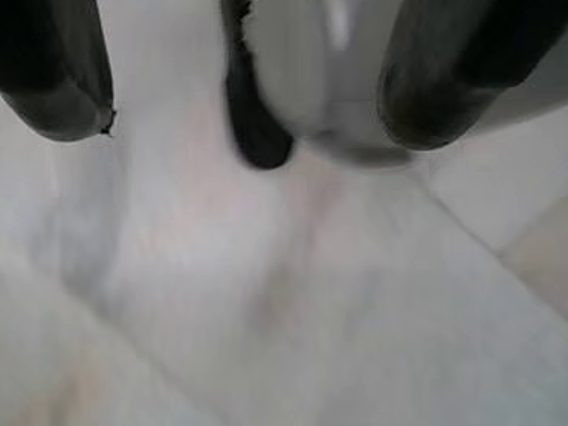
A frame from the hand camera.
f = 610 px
Q: Which has the larger distance to the camera, the spot at <173, 232> or the spot at <438, 139>?
A: spot at <173, 232>
Q: Tell me the distance from the viewpoint to the spot at <260, 127>. [inches] Leave out the unit.
A: 24.4
Q: The spot at <219, 342> — depth (inches)? Leave out the unit.
A: 25.3
Q: What's the distance to the spot at <330, 339> from the camera position (inches)? Leave out the unit.
A: 26.1
Q: Seen from the camera, which is farther off, the spot at <480, 387> or the spot at <64, 78>?
A: spot at <480, 387>
